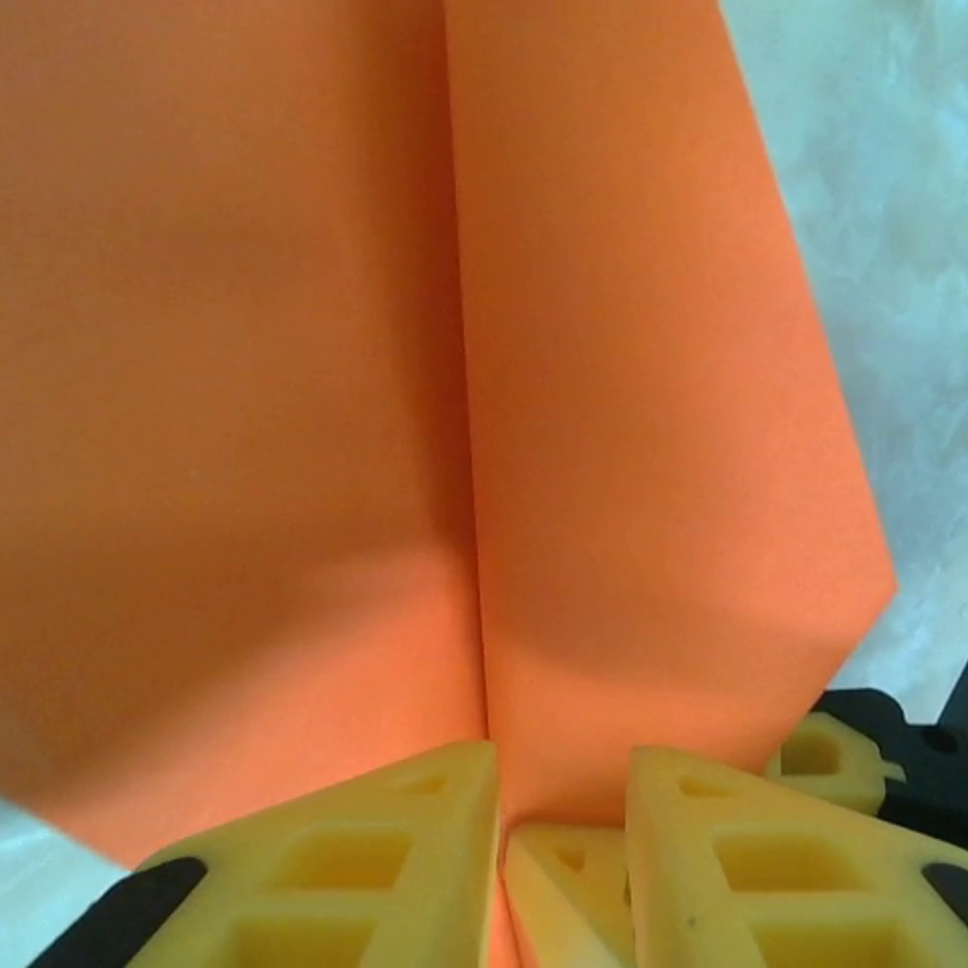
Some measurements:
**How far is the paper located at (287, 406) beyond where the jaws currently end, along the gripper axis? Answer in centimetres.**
1.8

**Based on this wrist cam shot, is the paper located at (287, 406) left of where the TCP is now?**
Yes.

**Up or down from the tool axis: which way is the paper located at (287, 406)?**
up

